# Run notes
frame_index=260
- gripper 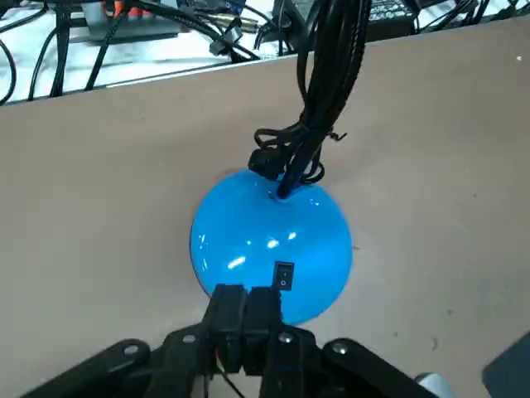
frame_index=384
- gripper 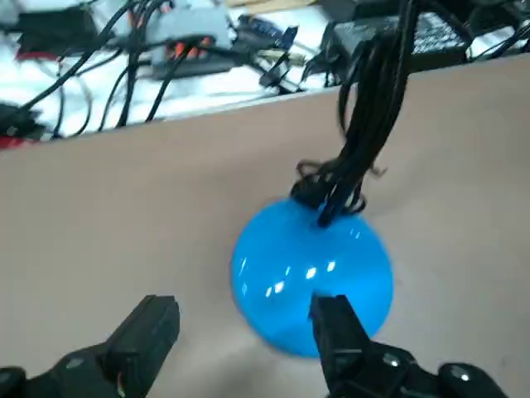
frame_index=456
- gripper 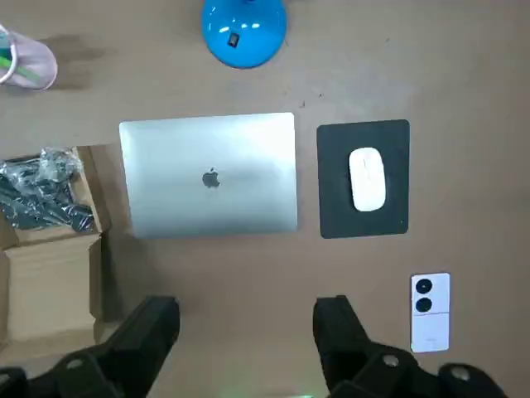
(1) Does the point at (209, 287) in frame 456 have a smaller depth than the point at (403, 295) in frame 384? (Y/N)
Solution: N
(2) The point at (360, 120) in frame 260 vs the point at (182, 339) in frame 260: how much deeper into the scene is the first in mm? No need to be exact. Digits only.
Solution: 265
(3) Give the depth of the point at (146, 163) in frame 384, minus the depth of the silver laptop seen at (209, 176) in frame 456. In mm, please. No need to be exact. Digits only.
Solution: -262
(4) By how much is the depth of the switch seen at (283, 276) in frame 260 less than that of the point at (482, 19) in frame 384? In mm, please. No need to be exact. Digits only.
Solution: 259
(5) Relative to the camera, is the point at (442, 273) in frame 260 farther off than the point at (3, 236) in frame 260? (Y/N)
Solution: Y
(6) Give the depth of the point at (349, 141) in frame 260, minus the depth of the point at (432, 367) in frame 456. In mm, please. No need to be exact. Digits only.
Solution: -303
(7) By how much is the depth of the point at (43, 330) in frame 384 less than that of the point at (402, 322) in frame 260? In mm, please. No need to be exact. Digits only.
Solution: 41
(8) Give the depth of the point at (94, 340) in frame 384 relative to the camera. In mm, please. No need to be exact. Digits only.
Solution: 236
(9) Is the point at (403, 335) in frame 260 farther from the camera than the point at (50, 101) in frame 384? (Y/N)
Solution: N
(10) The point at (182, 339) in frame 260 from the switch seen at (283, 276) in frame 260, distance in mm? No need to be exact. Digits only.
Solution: 139
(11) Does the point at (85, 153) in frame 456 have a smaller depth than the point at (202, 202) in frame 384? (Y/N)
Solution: N
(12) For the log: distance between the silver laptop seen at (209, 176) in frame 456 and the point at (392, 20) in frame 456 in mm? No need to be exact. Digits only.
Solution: 404
